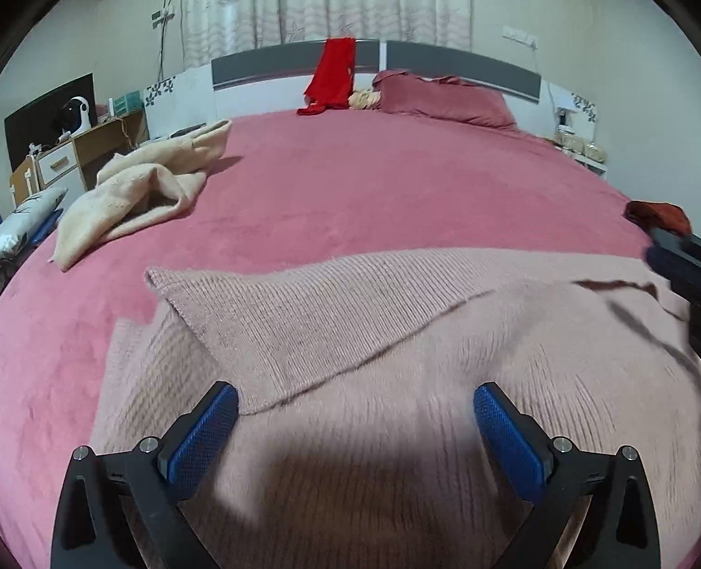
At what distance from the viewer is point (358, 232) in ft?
0.807

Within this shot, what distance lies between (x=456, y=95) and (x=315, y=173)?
3.834ft

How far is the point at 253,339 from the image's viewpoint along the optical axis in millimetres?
130

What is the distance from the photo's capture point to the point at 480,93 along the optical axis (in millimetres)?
1070

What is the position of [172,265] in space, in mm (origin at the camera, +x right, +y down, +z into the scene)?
(-157, -19, 216)

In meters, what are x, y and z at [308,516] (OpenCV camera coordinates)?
(-0.017, 0.092, 0.084)

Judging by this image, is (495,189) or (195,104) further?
(195,104)

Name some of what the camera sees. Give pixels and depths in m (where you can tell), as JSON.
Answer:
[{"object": "pink knit sweater", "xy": [400, 321]}, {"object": "bed", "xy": [378, 184], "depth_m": 0.341}]

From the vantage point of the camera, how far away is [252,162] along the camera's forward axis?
452 millimetres

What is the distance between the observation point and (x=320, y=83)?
114.5 cm

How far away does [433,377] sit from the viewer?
12.6cm

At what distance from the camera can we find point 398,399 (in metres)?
0.120

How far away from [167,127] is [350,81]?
115.2cm

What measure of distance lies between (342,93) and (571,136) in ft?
4.369

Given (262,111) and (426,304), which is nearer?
(426,304)

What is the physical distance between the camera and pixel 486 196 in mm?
325

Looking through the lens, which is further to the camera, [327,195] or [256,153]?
[256,153]

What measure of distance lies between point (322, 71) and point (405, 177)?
47.52 inches
